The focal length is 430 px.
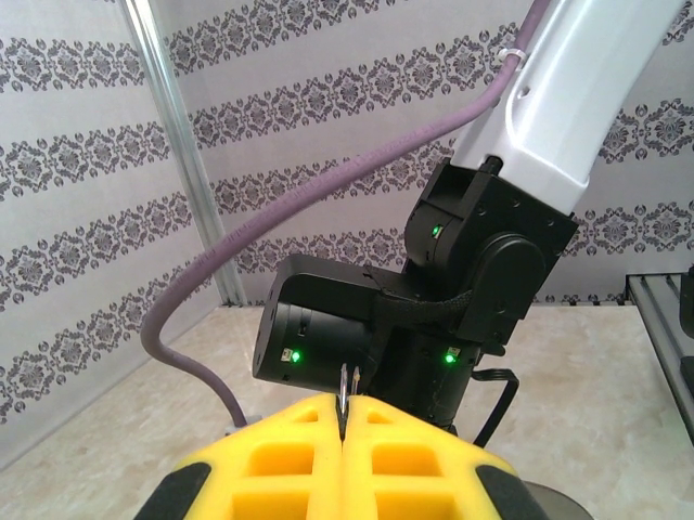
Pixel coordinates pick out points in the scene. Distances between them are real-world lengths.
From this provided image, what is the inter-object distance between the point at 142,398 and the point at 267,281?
36.1cm

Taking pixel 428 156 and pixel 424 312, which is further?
pixel 428 156

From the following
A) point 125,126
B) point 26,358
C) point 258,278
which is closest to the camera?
point 26,358

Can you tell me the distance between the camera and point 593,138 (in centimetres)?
20.5

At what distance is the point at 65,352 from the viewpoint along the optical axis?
62.7 cm

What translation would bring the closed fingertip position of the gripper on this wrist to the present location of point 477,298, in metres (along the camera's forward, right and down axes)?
(0.108, 0.064, -0.018)

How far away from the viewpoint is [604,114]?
0.204 m

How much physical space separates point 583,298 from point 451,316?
55.2 centimetres

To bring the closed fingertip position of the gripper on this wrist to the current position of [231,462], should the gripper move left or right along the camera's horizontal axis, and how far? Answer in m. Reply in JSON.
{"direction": "left", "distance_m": 0.017}

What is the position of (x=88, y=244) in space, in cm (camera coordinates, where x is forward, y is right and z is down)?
(66.7, -39.6, -3.0)

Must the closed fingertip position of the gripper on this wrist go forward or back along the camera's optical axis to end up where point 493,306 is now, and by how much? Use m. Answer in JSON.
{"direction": "forward", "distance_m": 0.110}

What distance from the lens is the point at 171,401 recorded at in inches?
22.70

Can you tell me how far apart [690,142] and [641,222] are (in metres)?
0.113

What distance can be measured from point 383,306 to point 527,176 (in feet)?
0.305

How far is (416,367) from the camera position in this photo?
0.748ft

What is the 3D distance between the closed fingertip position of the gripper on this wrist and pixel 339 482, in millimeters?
34

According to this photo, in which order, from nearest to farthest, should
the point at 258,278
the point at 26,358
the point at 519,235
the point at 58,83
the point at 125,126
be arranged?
the point at 519,235
the point at 26,358
the point at 58,83
the point at 125,126
the point at 258,278

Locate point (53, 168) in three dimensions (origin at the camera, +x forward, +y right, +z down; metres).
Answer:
(0.625, -0.424, -0.141)

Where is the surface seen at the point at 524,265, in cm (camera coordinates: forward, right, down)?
(19.9, 8.6, 0.1)

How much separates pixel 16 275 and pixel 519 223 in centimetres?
64.6

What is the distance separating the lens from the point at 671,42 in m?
0.500

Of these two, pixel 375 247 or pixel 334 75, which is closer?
pixel 334 75

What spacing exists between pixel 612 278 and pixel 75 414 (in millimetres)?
821

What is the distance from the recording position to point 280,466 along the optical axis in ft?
0.243

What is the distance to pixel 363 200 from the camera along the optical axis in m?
0.744

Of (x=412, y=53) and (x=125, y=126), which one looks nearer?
(x=412, y=53)

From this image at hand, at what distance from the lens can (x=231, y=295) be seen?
0.926 metres
